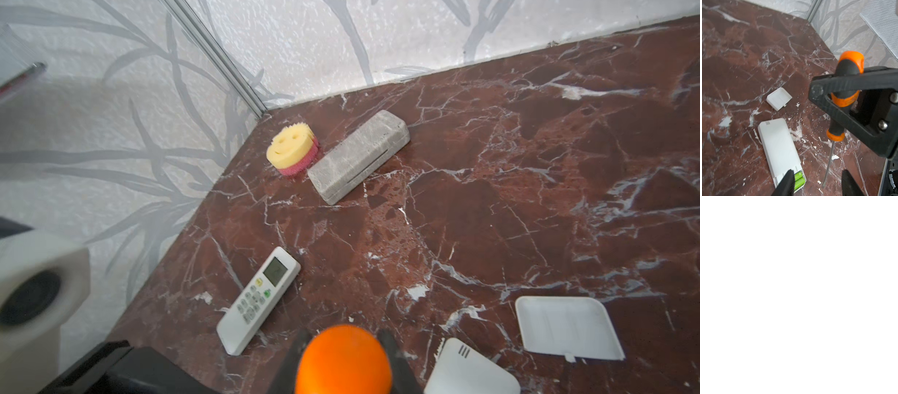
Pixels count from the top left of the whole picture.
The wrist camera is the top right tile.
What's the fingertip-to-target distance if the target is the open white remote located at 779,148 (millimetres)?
My estimate: 149 millimetres.
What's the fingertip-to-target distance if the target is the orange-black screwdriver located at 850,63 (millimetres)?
My estimate: 87 millimetres.
